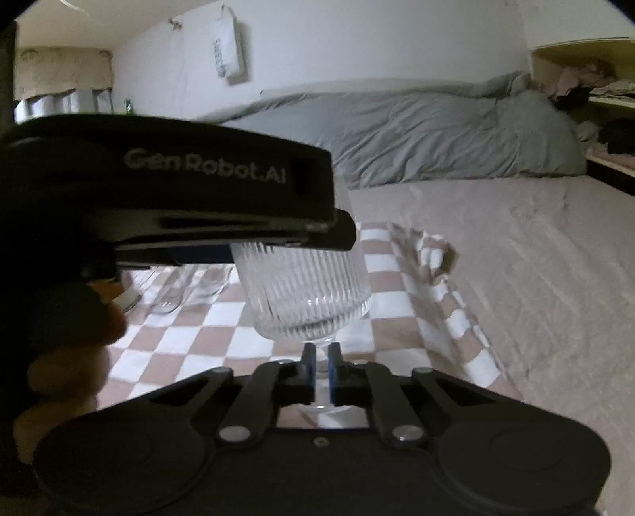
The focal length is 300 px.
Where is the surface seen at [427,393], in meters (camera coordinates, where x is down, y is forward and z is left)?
(0.032, 0.074, -0.028)

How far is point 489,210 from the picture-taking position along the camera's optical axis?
0.616 m

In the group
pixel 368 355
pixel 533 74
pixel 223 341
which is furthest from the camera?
pixel 533 74

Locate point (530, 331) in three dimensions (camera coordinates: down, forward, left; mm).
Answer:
(65, 286, -244)

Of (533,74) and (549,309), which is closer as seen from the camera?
(549,309)

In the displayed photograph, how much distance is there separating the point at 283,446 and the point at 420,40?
1494 mm

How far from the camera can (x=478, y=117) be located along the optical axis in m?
0.931

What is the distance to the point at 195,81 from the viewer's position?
3.570 feet

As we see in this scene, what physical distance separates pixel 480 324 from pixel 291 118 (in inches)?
39.07

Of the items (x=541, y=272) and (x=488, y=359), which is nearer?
(x=488, y=359)

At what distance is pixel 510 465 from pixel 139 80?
1.775 m

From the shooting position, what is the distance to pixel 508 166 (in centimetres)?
83.6

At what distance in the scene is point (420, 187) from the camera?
0.830 m

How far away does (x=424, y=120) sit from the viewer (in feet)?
3.044

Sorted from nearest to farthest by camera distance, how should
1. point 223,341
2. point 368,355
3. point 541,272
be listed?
point 368,355, point 223,341, point 541,272

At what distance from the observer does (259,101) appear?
3.645 ft

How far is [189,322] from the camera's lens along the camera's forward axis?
270mm

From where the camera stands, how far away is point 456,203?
26.79 inches

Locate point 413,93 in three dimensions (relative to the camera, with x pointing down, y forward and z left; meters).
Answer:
(-0.755, 1.015, -0.367)

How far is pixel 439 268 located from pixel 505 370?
8.10 inches

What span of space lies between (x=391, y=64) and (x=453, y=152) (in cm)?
56.6

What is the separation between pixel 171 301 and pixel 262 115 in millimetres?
1016

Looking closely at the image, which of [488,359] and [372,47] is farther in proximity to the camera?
[372,47]
